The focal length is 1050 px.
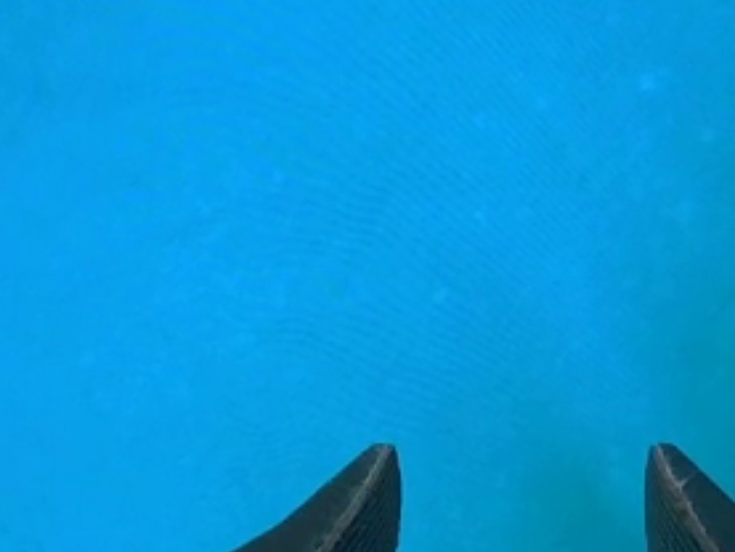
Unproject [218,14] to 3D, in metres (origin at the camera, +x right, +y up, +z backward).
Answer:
(-0.037, 0.066, -0.277)

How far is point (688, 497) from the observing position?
0.115 metres

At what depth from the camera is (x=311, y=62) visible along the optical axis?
0.853ft

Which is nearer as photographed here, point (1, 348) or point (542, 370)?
point (542, 370)

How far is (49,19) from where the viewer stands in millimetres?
309

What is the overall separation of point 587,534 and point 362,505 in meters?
0.109

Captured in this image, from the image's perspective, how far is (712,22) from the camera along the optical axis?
0.680 feet

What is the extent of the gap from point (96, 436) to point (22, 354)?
3.6cm

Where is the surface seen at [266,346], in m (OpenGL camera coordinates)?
(-0.024, -0.017, -0.261)

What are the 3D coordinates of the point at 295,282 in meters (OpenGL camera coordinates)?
(-0.017, -0.002, -0.258)

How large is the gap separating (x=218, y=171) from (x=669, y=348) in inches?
4.93

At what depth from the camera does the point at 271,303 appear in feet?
0.856

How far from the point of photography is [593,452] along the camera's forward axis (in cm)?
21.4

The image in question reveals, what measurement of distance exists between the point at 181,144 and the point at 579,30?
0.362 feet

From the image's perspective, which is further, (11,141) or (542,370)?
(11,141)

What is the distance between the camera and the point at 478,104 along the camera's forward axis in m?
0.235

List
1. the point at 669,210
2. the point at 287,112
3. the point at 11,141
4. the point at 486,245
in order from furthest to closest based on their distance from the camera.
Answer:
the point at 11,141 > the point at 287,112 > the point at 486,245 > the point at 669,210

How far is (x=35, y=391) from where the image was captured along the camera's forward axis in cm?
30.2

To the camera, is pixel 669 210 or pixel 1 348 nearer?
pixel 669 210

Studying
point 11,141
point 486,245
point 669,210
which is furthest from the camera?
point 11,141

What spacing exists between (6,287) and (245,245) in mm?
84

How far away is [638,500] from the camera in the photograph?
0.207 m

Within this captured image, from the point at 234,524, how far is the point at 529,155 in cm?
11.6
